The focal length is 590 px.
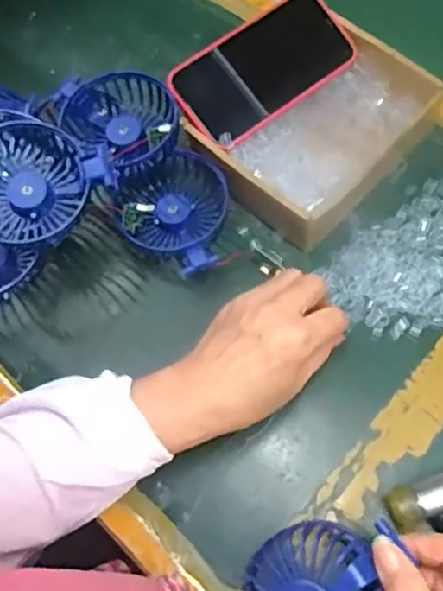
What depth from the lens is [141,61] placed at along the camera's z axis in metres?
0.580

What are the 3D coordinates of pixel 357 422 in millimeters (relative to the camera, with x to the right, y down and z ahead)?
(95, 87, 414)

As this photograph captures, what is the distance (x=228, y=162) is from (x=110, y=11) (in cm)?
26.6

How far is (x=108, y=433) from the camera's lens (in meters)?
0.358

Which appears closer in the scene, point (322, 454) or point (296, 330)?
point (296, 330)

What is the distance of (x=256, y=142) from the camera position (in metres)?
0.466

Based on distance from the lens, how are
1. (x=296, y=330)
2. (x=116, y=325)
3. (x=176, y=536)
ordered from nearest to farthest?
(x=296, y=330) → (x=176, y=536) → (x=116, y=325)

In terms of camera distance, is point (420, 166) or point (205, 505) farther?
point (420, 166)

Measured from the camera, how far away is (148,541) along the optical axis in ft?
1.297

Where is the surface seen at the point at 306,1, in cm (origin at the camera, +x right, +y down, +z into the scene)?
(7.1, -24.4, 47.5)

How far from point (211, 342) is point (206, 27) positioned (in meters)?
0.349

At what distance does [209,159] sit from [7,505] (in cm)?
27.8

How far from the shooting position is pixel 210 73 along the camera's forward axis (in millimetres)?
469

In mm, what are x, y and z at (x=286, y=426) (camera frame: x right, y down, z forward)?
(46, 91, 419)

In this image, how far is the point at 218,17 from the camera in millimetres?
574

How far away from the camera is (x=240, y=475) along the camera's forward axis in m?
0.407

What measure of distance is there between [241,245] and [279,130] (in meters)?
0.100

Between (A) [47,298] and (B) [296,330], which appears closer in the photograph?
(B) [296,330]

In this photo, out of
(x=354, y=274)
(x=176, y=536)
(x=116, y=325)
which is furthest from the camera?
(x=116, y=325)

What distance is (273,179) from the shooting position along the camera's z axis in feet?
1.483

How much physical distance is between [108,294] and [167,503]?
0.568 feet

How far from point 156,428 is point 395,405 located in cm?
17.0

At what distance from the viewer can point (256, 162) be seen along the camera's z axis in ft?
1.508
